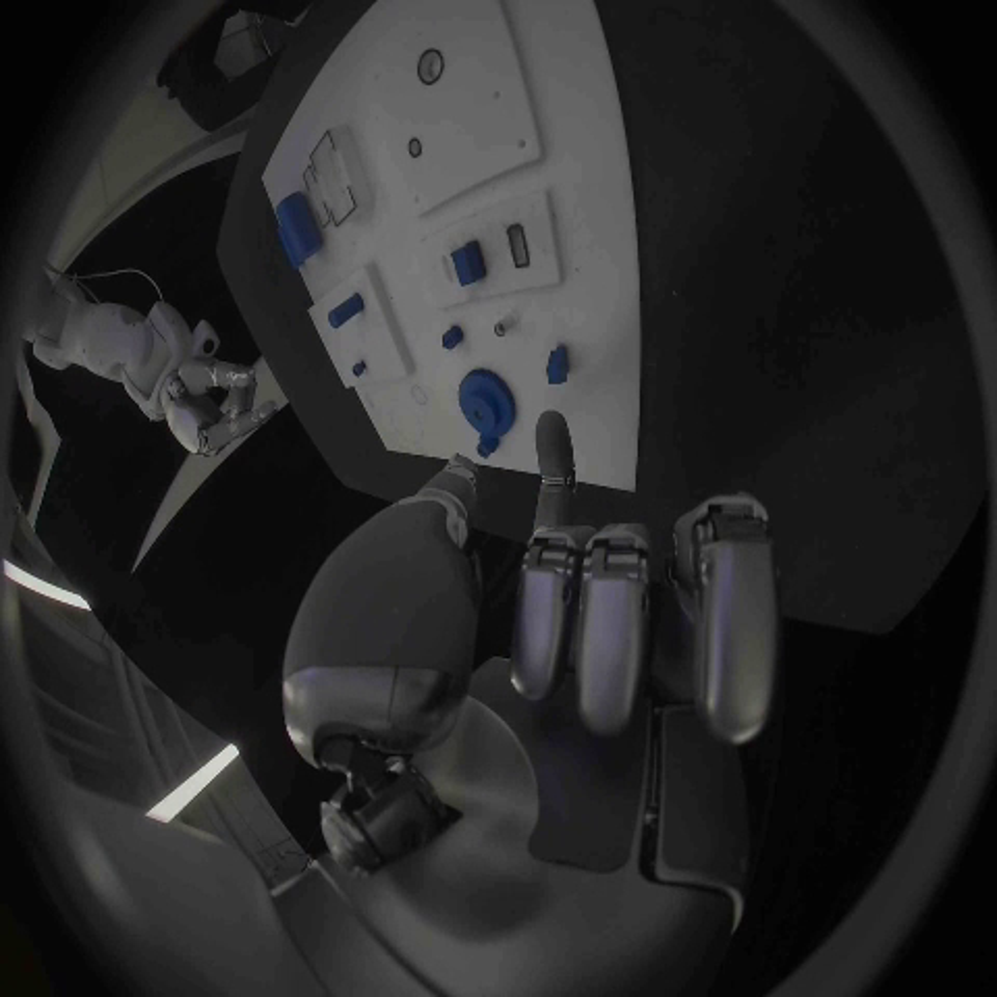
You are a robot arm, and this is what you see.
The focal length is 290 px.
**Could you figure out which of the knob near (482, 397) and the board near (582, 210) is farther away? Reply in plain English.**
My answer is the knob.

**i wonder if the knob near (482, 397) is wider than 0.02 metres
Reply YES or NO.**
YES

